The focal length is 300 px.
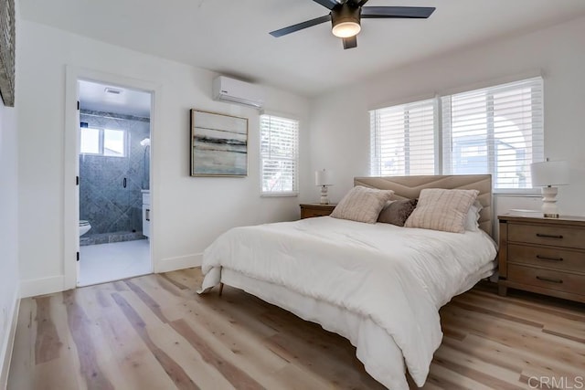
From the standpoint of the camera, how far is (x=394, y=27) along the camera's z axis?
2814 millimetres

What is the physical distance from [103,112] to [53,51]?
295cm

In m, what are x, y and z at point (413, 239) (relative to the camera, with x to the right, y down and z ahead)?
(0.88, 0.33, 2.15)

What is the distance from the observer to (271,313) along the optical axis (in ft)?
7.89

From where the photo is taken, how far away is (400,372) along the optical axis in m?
1.38

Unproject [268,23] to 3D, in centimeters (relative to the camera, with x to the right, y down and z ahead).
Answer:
(-23, -160, 276)

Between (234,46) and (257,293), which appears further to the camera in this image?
(234,46)

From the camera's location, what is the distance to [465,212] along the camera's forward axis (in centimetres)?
273

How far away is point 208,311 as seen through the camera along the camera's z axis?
2.41m

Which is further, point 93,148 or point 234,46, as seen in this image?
point 93,148

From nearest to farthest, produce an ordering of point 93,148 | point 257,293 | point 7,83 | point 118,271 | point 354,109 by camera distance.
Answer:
point 7,83
point 257,293
point 118,271
point 354,109
point 93,148

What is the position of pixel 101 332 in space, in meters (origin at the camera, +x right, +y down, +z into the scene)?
(-1.34, 0.96, 2.07)

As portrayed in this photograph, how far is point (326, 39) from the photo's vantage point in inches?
121

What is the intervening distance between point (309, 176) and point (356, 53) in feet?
7.29

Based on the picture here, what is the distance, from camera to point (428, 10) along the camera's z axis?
2094 mm

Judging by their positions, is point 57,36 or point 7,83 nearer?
point 7,83

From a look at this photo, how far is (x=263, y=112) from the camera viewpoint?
14.6ft

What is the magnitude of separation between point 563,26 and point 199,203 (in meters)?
4.23

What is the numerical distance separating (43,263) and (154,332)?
63.4 inches

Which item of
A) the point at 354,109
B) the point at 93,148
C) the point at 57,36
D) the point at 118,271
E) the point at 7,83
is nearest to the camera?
the point at 7,83

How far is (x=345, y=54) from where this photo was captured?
11.2 ft

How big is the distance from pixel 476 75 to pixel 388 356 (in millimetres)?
3187

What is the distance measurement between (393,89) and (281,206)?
7.76ft
